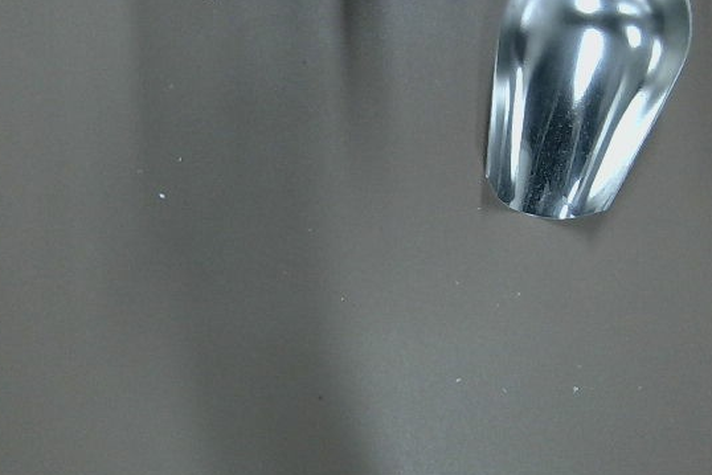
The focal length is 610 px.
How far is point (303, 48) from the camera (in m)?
0.35
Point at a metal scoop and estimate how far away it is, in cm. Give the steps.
Pixel: (589, 74)
Opposite edges: (505, 11), (670, 94)
Apparent size = √((670 - 505)² + (94 - 11)²) = 185 px
Physical size ≈ 9.8 cm
Depth = focal length · physical size / apparent size = 610 · 9.8 / 185 = 32.3 cm
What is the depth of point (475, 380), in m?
0.35
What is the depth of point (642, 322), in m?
0.35
